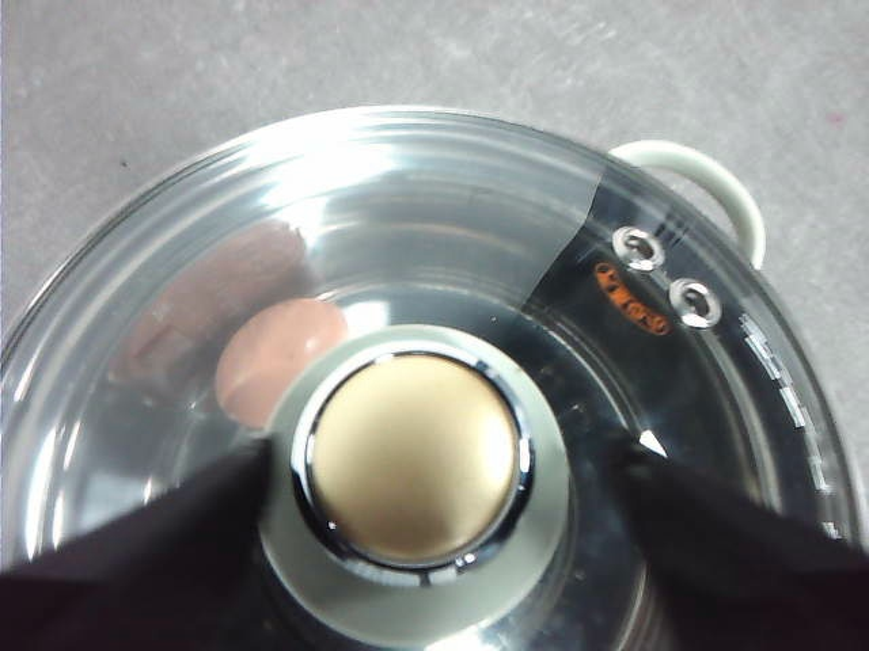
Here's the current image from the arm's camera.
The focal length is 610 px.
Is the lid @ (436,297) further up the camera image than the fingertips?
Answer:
Yes.
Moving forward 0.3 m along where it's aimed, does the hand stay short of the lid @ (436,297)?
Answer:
No.
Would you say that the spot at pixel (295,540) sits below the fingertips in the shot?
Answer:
Yes.
